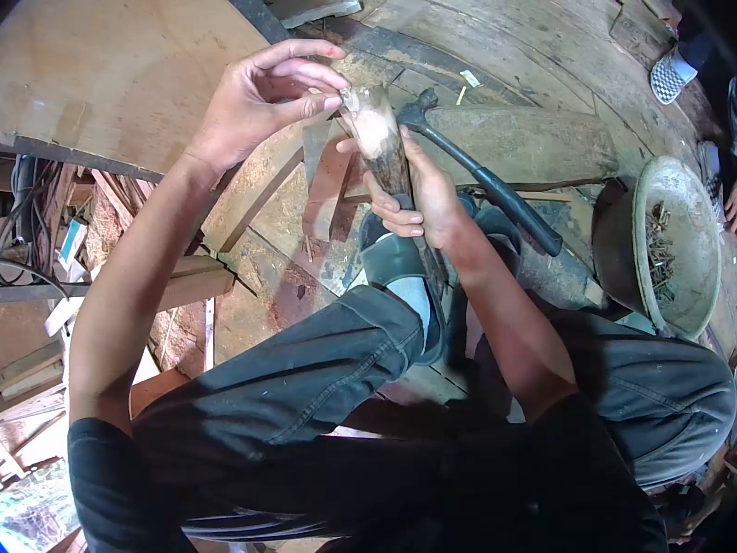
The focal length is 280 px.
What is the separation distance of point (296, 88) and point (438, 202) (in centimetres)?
17.4

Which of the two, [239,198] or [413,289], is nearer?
[413,289]

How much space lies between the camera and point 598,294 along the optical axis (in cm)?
41.1

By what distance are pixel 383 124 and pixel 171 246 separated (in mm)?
206

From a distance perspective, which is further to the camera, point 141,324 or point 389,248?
point 389,248

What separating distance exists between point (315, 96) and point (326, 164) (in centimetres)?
22.5

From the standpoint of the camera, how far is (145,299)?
175 millimetres

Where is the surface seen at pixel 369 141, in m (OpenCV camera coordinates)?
(0.002, -0.120, 0.232)

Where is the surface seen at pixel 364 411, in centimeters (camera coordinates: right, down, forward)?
(-0.6, 27.1, 52.8)

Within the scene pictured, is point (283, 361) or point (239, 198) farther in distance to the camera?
point (239, 198)

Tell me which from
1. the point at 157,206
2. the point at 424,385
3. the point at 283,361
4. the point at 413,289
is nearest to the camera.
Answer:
the point at 157,206

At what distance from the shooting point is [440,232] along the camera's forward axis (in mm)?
283

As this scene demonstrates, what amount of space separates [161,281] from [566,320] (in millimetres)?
469

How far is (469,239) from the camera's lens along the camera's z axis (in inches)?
10.59

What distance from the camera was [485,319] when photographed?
11.32 inches

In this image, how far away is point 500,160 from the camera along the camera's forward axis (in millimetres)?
378

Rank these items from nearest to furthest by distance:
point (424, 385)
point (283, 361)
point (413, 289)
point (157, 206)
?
point (157, 206)
point (283, 361)
point (413, 289)
point (424, 385)

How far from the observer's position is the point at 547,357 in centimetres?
24.6

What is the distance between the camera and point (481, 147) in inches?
15.02

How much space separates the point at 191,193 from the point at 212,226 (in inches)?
15.68

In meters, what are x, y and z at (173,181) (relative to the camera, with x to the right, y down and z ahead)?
(-0.147, -0.074, 0.170)

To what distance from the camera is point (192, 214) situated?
19.9 centimetres

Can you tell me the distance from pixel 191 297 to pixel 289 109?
0.39m
